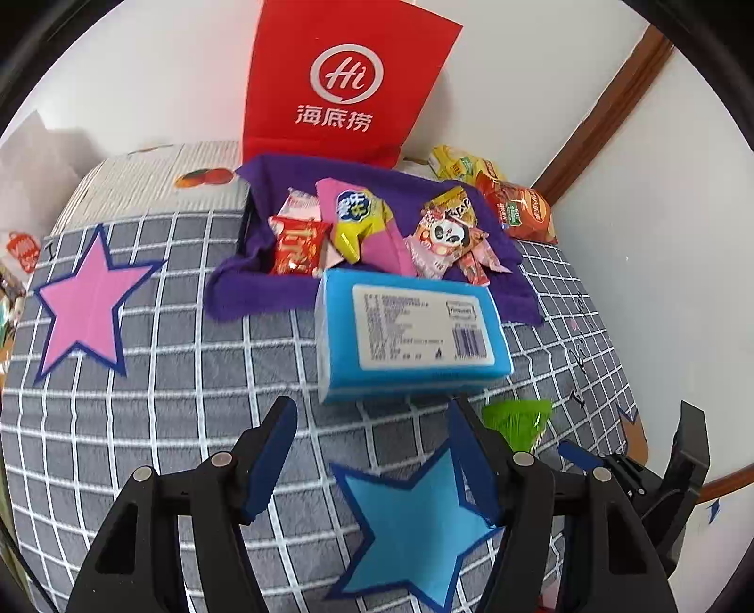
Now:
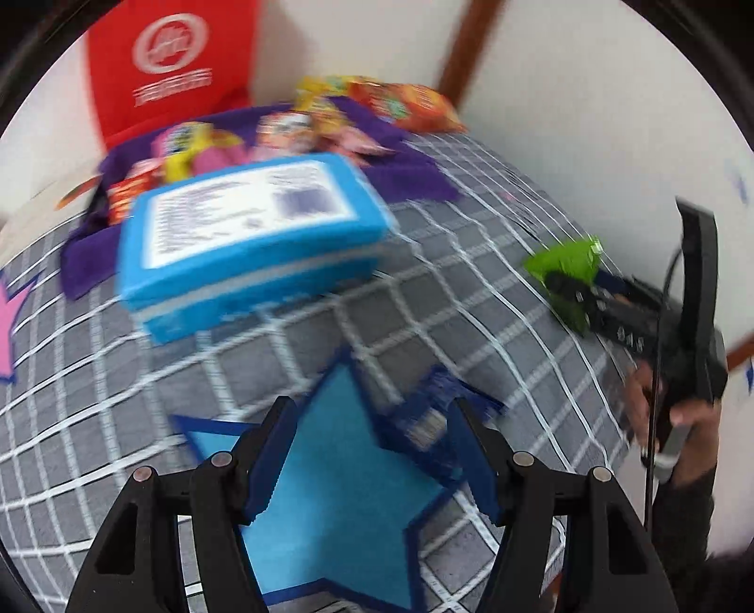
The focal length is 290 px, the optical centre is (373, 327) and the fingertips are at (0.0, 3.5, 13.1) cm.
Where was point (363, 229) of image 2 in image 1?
[495, 373]
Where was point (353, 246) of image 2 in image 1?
[484, 379]
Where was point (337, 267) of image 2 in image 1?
[466, 385]
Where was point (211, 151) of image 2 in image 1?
[383, 236]
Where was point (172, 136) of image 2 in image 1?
[348, 200]
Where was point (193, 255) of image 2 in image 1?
[396, 368]
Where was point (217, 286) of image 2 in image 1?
[398, 386]
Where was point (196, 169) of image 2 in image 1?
[364, 246]
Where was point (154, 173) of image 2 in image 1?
[322, 229]
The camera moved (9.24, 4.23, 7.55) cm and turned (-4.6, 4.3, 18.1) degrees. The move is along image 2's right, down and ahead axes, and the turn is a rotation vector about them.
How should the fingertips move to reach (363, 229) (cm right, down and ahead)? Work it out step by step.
Match in image 1: (495, 373)
Lens distortion: too large to triangulate
Depth ≈ 15.1 cm
Right of the camera ≈ -0.5 cm
Down from the camera ≈ -5.3 cm
From the fingertips = (right, down, depth) - fingertips = (-0.5, -5.3, 15.1) - (0.0, 3.5, 13.1) = (-0.5, -8.8, 2.0) cm
If I closed now, would that point be between the fingertips? no
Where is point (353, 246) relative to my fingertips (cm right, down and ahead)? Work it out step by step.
Match in image 1: (484, 379)
Lens distortion: too large to triangulate
Depth ≈ 15.9 cm
Right of the camera ≈ -1.1 cm
Down from the camera ≈ -4.6 cm
From the fingertips = (right, down, depth) - fingertips = (-1.1, -4.6, 15.9) - (0.0, 3.5, 13.1) = (-1.1, -8.1, 2.8) cm
If I closed now, would that point be between the fingertips? no
